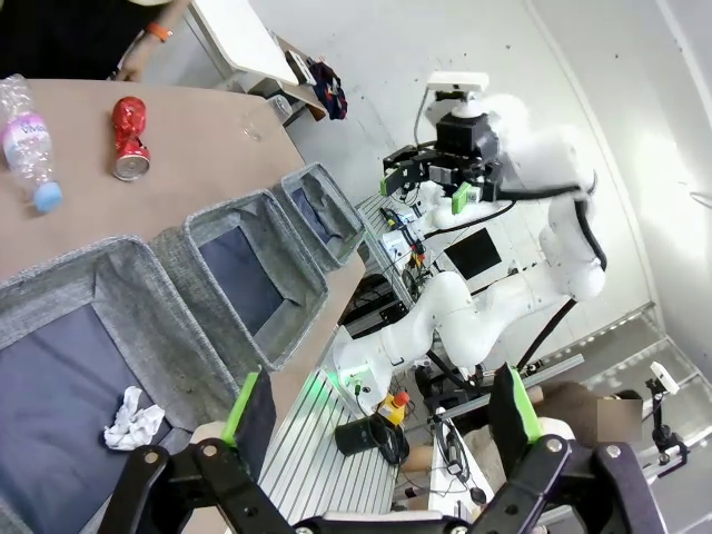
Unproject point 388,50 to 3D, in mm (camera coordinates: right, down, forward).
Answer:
(258, -1975, 3221)

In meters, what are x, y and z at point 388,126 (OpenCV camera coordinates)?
(0.258, -1.304, 3.436)

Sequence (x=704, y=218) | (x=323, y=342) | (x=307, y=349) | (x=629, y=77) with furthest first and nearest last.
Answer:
(x=629, y=77) > (x=704, y=218) > (x=323, y=342) > (x=307, y=349)

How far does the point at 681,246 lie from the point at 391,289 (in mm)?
2381

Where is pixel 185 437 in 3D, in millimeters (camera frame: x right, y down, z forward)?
(-188, 178, 383)

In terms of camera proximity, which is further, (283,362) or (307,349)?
(307,349)

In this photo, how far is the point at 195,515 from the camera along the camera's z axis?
34.5cm

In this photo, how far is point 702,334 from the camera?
7.857ft

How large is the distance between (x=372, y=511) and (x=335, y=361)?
405 mm

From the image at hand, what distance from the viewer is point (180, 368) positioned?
0.40 meters

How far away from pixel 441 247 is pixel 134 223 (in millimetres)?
2795

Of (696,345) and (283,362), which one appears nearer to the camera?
(283,362)

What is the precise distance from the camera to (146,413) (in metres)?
0.33

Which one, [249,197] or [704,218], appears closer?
[249,197]

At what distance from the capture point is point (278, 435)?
29.35 inches

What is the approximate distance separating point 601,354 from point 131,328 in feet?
13.17

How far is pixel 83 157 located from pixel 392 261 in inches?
70.34

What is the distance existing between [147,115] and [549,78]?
3.56 metres

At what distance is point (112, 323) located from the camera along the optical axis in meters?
0.37

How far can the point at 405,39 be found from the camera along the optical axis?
3172mm

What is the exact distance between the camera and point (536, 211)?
3441mm

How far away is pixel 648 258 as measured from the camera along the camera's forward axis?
3.12m

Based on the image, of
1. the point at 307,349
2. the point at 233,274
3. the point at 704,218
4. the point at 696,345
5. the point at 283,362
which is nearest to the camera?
the point at 283,362
